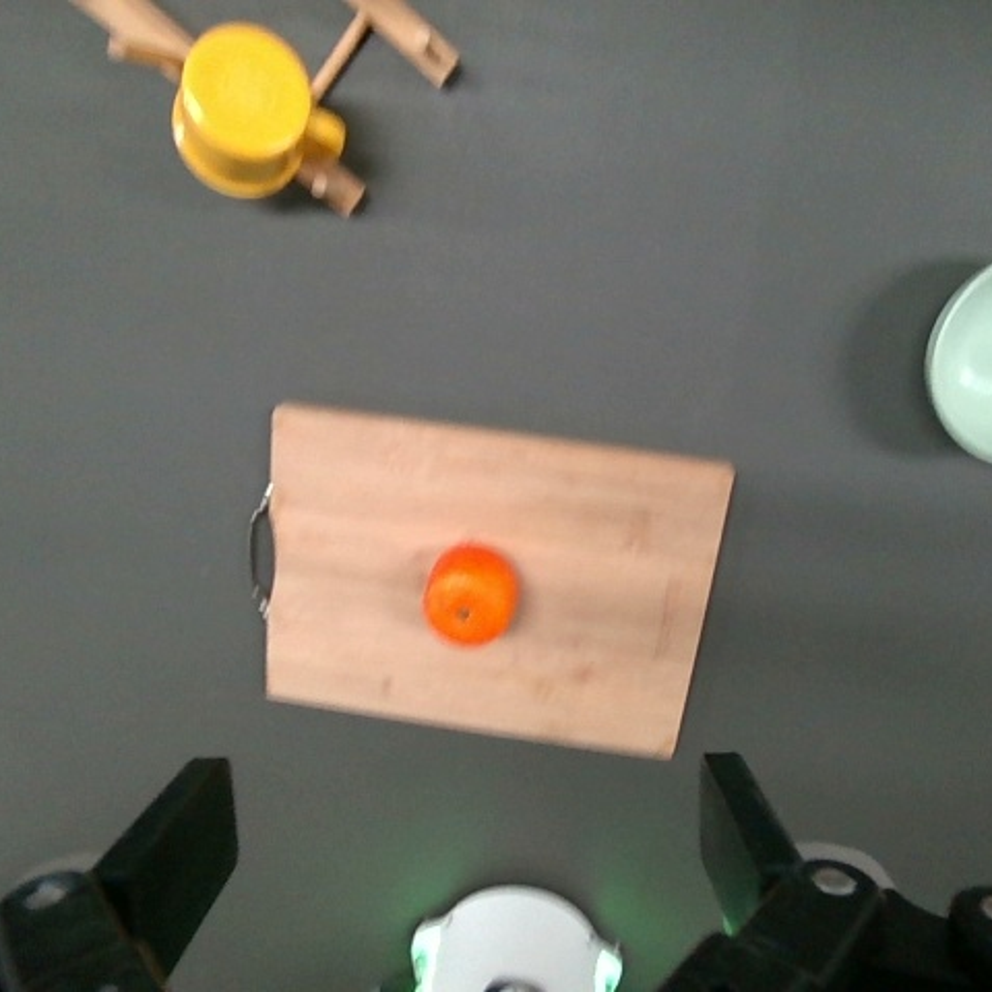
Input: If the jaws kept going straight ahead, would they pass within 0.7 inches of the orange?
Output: nope
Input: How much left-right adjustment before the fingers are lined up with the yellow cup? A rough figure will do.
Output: About 5 inches left.
